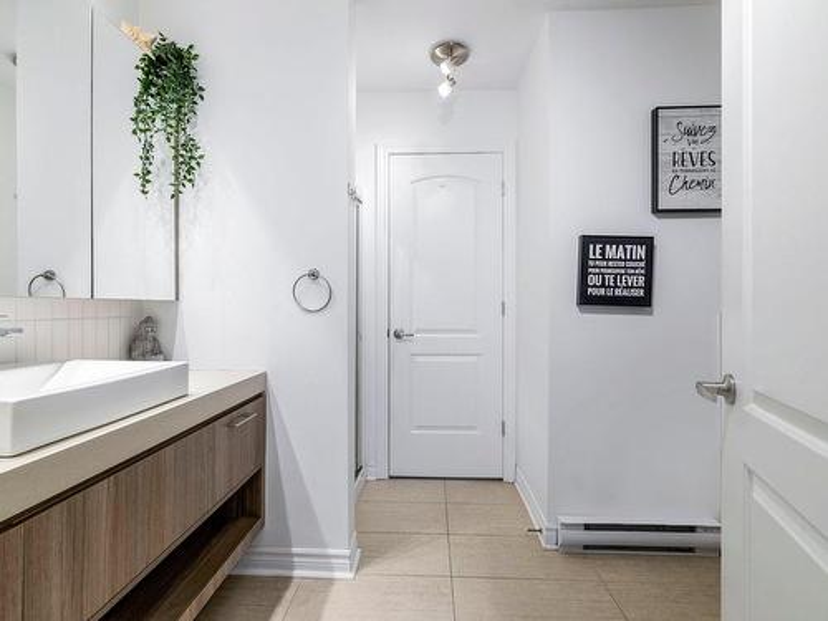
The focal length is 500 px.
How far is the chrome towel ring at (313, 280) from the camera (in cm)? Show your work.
Edge pixels: (312, 268), (312, 313)
Real span ~ 18.5 cm
Span in pixels = 313 - 268 = 45 px
Depth = focal length * real span / span in pixels = 500 * 18.5 / 45 = 205.6 cm
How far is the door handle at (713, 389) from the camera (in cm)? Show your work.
Edge pixels: (695, 388), (736, 388)
Real span ~ 8.5 cm
Span in pixels = 736 - 695 = 41 px
Depth = focal length * real span / span in pixels = 500 * 8.5 / 41 = 103.7 cm
